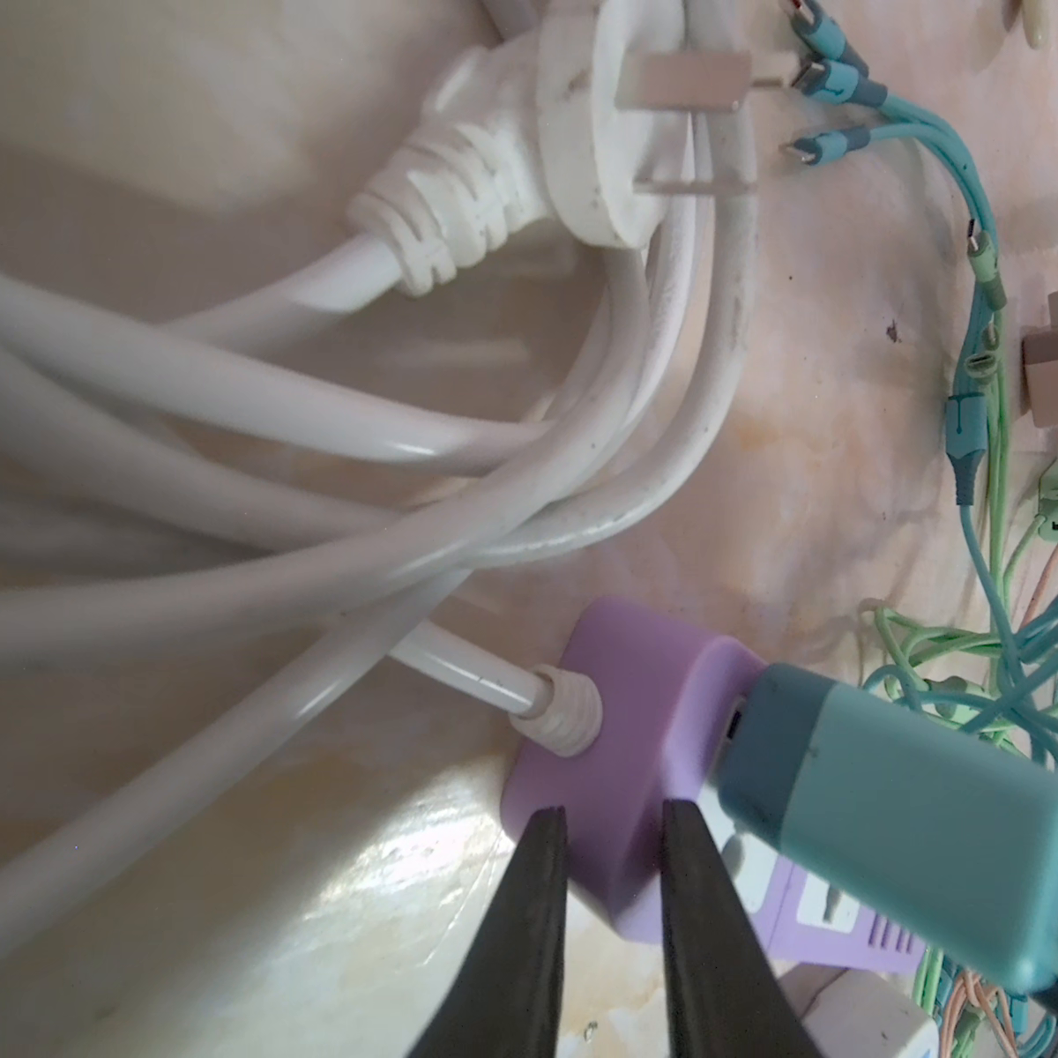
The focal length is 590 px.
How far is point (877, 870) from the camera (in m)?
0.084
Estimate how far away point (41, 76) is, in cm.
6.2
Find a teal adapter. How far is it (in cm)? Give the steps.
Position in the image: (897, 805)
Edges: (863, 903), (961, 732)
Span in the image = sqrt((961 - 863)^2 + (903 - 732)^2) = 197 px
Real span: about 2.7 cm
Depth = focal length * real span / span in the image = 590 * 2.7 / 197 = 8.1 cm
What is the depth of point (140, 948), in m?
0.077
